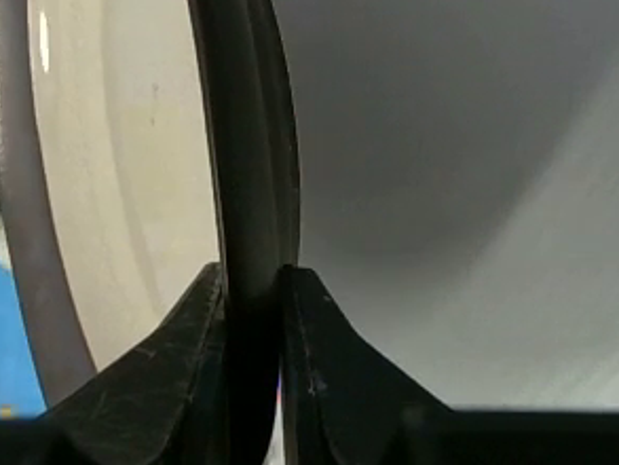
**How far does the camera sit from the surface at (214, 438)? Reply in plain English.**
About 103 mm from the camera.

**Which is farther away in this picture, the surface at (355, 375) or the surface at (529, 89)? Reply in plain English.**
My answer is the surface at (529, 89).

**I need the actual distance from the surface at (529, 89) to the surface at (119, 1), not the on-screen one. Reply in plain English.**
Straight line: 110 mm.

**Need depth of the surface at (322, 102) from the camera. Reply in plain English.**
Looks like 252 mm.

**Give the 3D distance separating the surface at (355, 375) and the surface at (322, 102). Reply in plain English.**
It comes to 168 mm.

**is the surface at (347, 36) behind the surface at (508, 72) depth-wise
Answer yes or no.**
yes

**What's the distance to the surface at (119, 1) from the camera position? Reply in plain English.**
It's roughly 220 mm from the lens.

**Give an estimate of the distance between the surface at (508, 72) and the surface at (347, 36). Reply in plain English.**
Roughly 55 mm in a straight line.

